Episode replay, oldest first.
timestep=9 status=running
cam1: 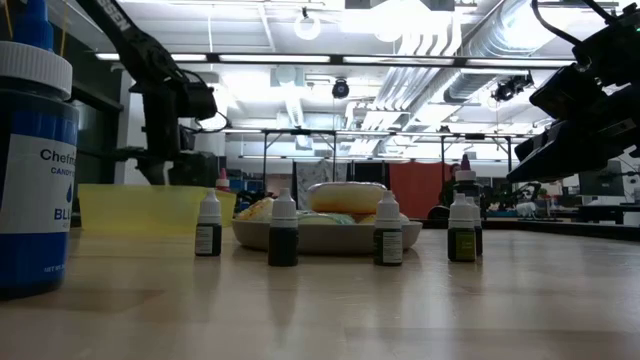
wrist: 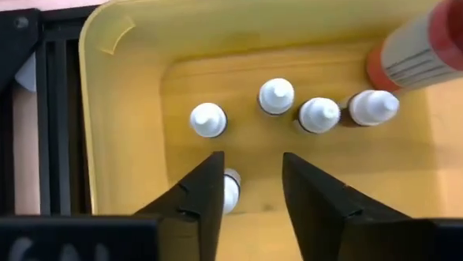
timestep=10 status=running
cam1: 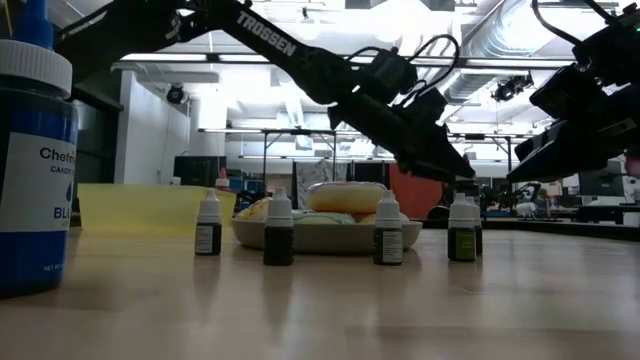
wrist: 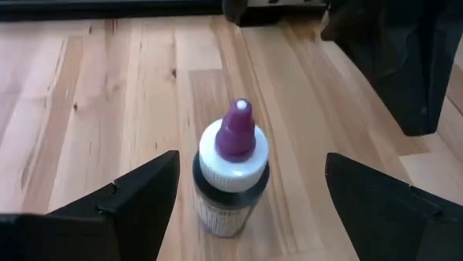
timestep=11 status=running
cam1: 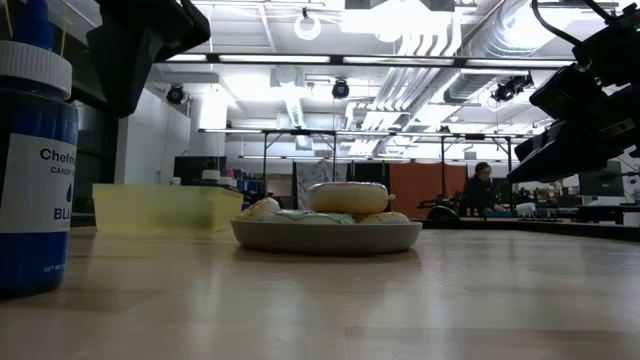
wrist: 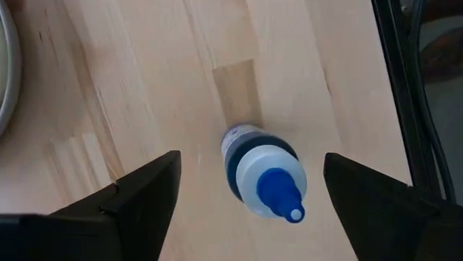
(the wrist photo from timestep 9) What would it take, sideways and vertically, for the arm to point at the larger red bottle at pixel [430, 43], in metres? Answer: 0.072 m to the right / 0.049 m up
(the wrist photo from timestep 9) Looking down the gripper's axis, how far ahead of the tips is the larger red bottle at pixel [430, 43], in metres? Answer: 0.014 m
